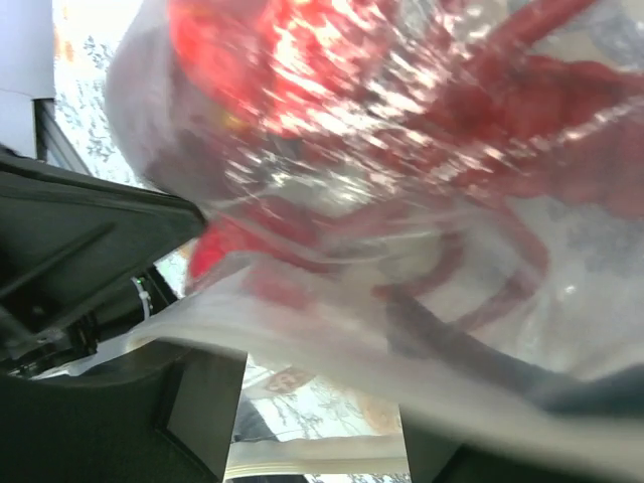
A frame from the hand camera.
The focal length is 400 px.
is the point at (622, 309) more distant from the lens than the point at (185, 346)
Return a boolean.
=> True
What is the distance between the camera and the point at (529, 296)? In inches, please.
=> 6 inches.
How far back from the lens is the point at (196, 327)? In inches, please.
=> 4 inches.
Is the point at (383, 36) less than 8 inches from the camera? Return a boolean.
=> True
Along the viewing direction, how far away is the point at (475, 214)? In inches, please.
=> 6 inches.
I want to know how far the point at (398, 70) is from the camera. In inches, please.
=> 6 inches.
